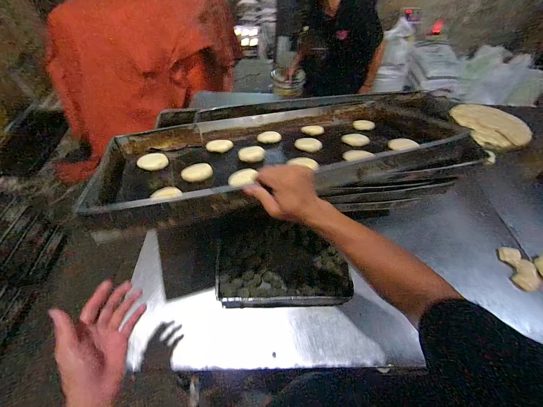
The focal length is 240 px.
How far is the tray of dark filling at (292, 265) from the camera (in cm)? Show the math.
Edges: (215, 268), (349, 268)
Physical size ≈ 38.6 cm
Size in the image = 349 - 215 = 134 px
Distance = focal length * physical size / size in the image = 240 * 38.6 / 134 = 69.1 cm
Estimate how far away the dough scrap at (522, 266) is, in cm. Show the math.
Edges: (497, 255), (542, 255)
Physical size ≈ 13.6 cm
Size in the image = 542 - 497 = 45 px
Distance = focal length * physical size / size in the image = 240 * 13.6 / 45 = 72.5 cm
